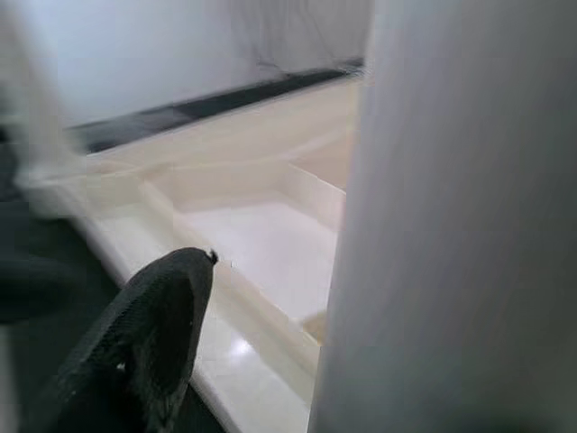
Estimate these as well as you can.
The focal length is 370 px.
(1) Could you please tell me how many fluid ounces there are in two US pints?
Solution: 32 US fluid ounces
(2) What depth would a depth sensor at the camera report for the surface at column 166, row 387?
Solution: The surface at column 166, row 387 sits 0.069 m from the camera.
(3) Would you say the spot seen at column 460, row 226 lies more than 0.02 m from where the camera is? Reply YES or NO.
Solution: YES
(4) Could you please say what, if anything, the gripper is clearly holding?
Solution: Nothing that can be clearly seen.
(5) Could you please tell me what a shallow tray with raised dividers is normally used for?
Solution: It is normally used for holding items and keeping them sorted into separate sections.
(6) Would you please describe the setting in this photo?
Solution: It is a close-up view of a pale, cream-coloured structure with raised edges, with a dark strip and a light wall behind it.
